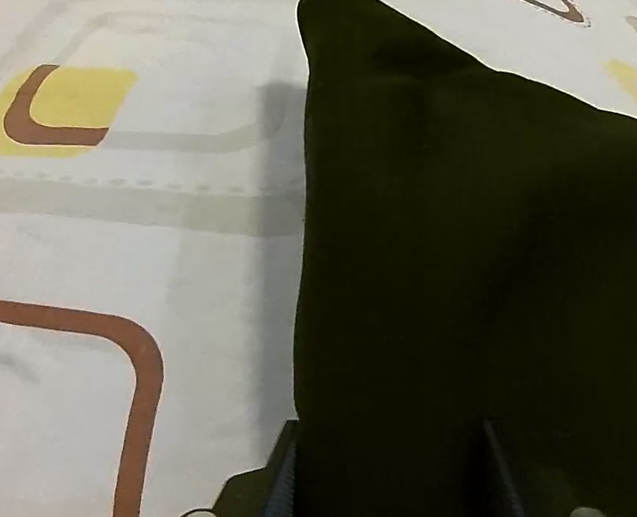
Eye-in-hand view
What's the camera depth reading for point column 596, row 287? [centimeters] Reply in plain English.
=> 15.4 cm.
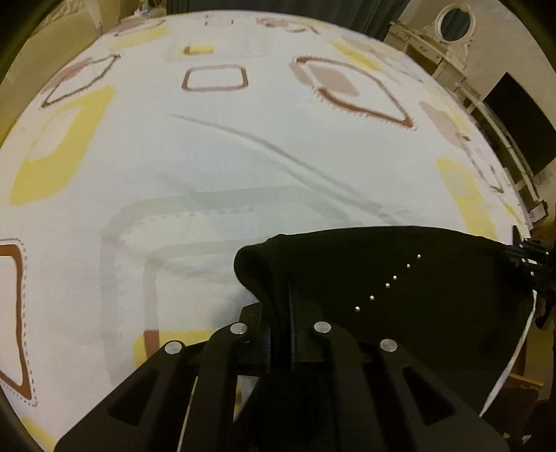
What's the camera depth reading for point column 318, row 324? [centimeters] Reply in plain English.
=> 7.5 cm.
